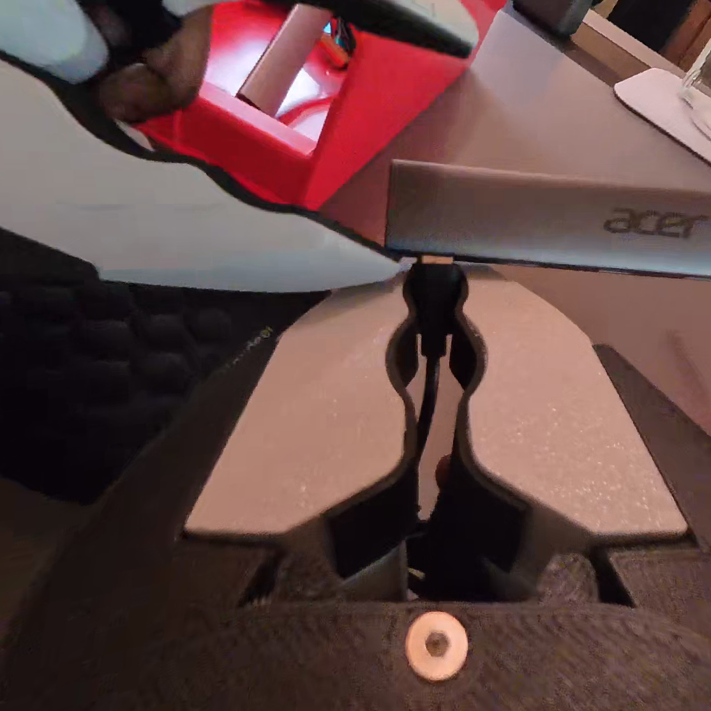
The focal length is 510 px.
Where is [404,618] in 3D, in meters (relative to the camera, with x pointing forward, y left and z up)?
(0.056, -0.006, -0.026)

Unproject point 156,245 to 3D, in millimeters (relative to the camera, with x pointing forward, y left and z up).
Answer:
(99, 35, 21)

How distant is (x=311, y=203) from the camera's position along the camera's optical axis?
23.7 centimetres

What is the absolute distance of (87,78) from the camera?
121 millimetres

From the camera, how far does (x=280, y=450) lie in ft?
0.261

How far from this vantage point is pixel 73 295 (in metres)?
0.188

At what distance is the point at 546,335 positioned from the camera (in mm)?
93

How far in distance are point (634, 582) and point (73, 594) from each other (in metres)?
0.063

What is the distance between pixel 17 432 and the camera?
0.543 ft

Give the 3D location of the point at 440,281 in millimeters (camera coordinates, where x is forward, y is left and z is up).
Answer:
(113, -20, 18)

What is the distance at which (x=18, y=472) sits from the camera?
171mm

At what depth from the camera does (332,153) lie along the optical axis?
0.213 meters

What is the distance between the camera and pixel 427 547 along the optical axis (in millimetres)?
182
